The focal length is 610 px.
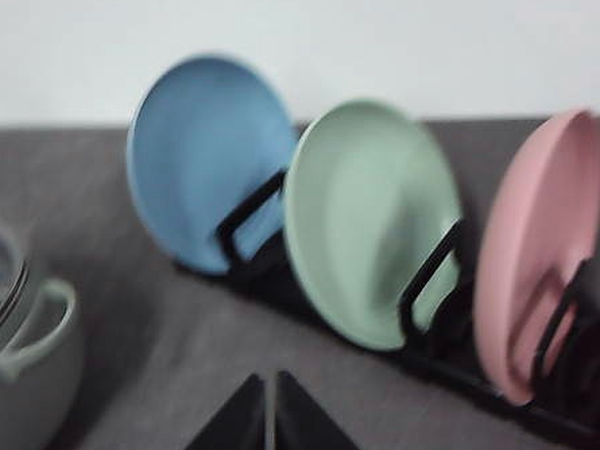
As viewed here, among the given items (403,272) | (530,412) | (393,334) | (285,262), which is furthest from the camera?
(285,262)

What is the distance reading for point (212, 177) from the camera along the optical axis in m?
0.576

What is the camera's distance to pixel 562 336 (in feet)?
1.566

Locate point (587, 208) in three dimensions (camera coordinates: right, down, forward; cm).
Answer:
(21.9, -1.3, 48.3)

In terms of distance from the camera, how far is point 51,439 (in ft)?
1.534

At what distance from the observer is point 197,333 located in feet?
1.770

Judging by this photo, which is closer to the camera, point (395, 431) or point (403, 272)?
point (395, 431)

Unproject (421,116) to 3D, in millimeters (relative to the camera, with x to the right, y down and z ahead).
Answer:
(151, -135, 777)

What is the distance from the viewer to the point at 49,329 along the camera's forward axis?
1.389ft

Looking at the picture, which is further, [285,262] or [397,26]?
[397,26]

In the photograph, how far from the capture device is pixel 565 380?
44.3 cm

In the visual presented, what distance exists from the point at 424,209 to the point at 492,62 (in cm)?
27.4

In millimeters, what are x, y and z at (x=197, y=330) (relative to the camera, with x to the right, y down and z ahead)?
(-92, 96, 542)

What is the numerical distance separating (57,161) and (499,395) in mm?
619

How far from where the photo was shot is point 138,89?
2.706 feet

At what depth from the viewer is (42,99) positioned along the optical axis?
0.862m

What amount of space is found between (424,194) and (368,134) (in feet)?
0.251

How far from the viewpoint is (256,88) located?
58.8 cm

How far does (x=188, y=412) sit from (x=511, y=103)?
1.720 feet

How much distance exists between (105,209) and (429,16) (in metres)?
0.425

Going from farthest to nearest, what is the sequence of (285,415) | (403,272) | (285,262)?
(285,262) → (403,272) → (285,415)

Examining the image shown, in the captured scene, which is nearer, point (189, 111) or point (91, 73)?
point (189, 111)
